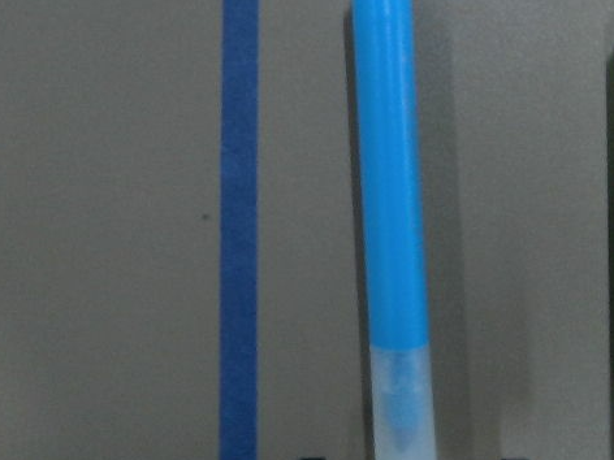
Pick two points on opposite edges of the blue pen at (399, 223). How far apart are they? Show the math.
Actual size ≈ 1.5 cm
Edges: (363, 225), (420, 222)
Apparent size = sqrt((420 - 363)^2 + (225 - 222)^2) = 57 px
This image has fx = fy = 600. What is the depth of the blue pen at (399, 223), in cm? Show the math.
Distance from the camera = focal length * actual size / apparent size = 600 * 1.5 / 57 = 15.8 cm
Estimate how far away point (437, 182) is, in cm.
16.4
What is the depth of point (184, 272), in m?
0.163
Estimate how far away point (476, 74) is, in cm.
16.6
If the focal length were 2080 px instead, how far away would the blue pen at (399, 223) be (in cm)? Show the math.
Distance from the camera = focal length * actual size / apparent size = 2080 * 1.5 / 57 = 54.7 cm
